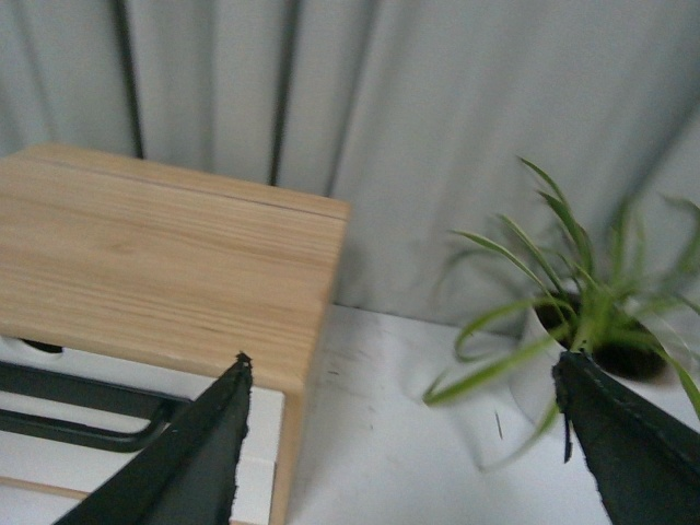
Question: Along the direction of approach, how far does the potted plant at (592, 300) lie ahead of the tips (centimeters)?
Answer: 30.2 centimeters.

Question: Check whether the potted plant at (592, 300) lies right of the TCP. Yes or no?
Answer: Yes.

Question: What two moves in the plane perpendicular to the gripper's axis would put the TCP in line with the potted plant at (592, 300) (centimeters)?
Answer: Right: 24.5 centimeters, down: 18.8 centimeters.

